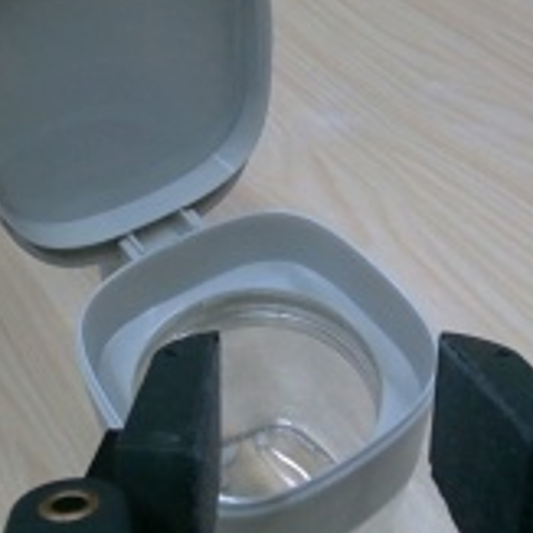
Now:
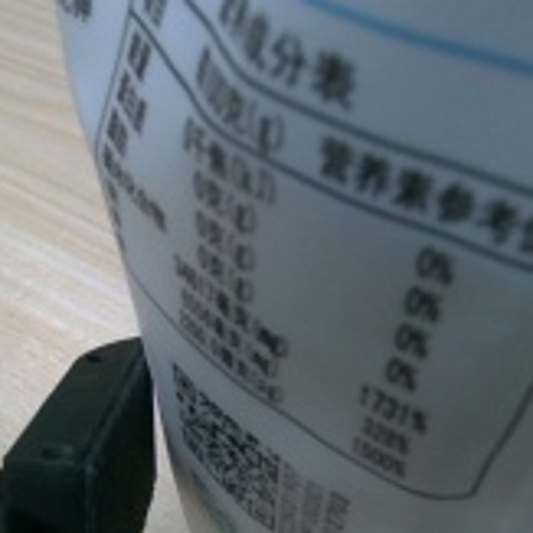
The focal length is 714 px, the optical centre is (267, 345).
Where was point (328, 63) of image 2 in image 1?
out of view
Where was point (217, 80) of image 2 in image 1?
out of view
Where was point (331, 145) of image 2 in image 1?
out of view
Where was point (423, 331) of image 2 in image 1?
out of view
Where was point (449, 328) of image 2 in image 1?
out of view
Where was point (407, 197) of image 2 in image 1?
out of view
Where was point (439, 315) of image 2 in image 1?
out of view
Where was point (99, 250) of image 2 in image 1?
out of view
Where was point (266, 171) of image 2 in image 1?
out of view
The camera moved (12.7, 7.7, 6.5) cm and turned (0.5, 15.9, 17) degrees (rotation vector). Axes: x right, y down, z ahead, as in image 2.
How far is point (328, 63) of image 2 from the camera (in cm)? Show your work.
Same point in image 1: out of view, so can't triangulate
Estimated depth: about 3.8 cm
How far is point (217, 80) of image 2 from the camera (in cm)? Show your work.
Same point in image 1: out of view, so can't triangulate
Estimated depth: about 4.4 cm
